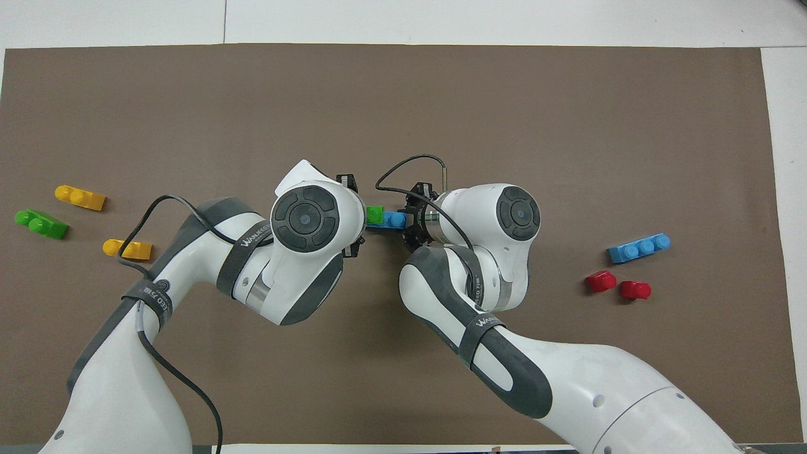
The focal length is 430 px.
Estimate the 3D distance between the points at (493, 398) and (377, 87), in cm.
65.7
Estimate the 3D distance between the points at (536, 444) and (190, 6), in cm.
112.8
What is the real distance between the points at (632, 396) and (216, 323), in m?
0.724
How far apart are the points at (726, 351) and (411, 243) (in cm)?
64.2
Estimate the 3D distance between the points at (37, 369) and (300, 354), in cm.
49.7
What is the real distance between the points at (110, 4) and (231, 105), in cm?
35.5
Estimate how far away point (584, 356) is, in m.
0.420
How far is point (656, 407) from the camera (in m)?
0.368
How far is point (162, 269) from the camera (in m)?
0.442
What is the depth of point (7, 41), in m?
0.917
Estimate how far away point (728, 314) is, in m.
0.842
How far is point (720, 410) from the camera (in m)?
0.814
